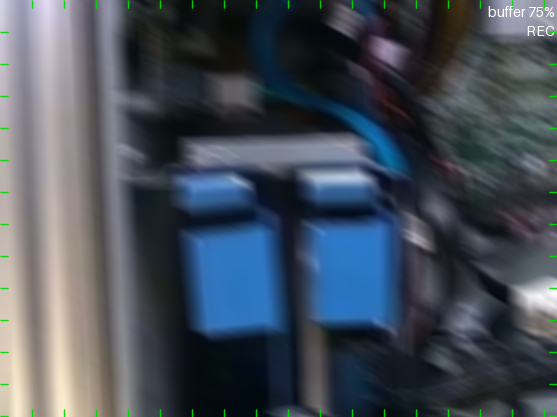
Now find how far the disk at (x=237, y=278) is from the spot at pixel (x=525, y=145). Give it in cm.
18.3 cm
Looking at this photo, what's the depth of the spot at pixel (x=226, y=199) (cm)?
17.2 cm
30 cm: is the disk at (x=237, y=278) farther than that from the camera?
No
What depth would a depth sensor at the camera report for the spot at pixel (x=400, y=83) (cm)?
22.8 cm
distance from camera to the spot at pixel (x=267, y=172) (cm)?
18.1 cm
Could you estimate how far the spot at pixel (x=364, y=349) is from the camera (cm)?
18.5 cm
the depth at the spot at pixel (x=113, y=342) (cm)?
16.8 cm
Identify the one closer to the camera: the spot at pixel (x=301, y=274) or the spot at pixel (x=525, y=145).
The spot at pixel (x=301, y=274)
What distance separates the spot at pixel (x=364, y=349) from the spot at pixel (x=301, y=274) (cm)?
2.5 cm
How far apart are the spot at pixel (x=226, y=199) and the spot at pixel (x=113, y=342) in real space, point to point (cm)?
4.2 cm
